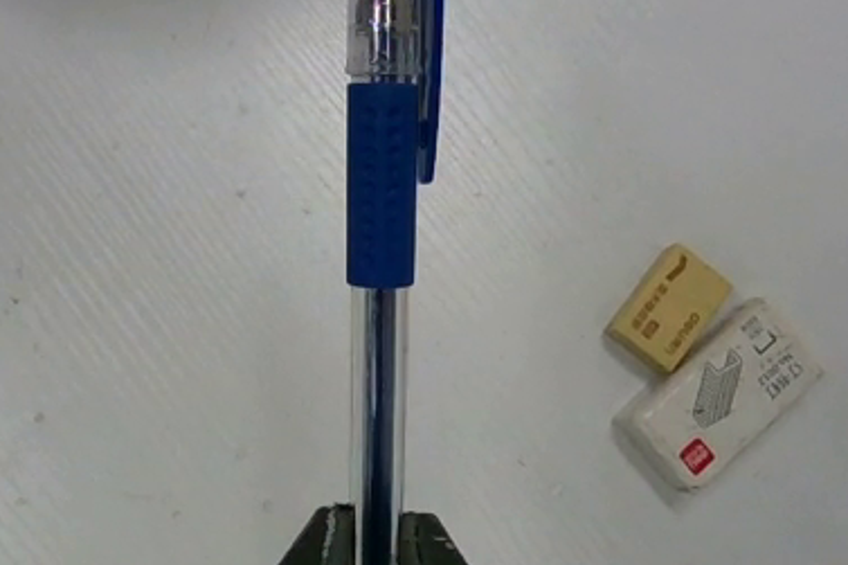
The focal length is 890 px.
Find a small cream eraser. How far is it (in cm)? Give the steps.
Position in the image: (693, 422)
Edge pixels: (651, 459), (794, 332)
Span in the image = sqrt((794 - 651)^2 + (459 - 332)^2) = 191 px
Physical span ≈ 5.6 cm
Distance from the camera = focal length * physical span / span in the image = 890 * 5.6 / 191 = 26.1 cm
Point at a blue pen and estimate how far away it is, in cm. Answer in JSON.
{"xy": [394, 21], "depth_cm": 11.8}
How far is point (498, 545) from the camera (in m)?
0.265
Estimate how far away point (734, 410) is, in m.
0.255
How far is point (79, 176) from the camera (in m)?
0.260
